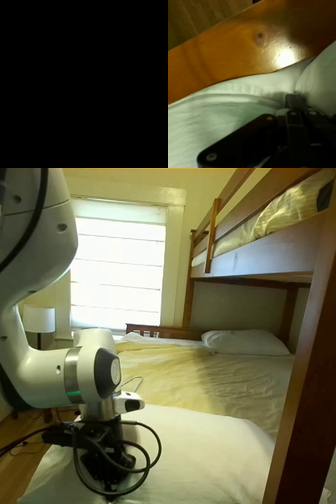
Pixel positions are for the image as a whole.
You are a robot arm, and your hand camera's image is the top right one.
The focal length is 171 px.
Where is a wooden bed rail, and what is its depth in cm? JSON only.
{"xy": [225, 55], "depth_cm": 17.7}
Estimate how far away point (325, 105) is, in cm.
13.8
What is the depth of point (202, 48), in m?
0.180
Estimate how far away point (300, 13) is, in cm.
15.2
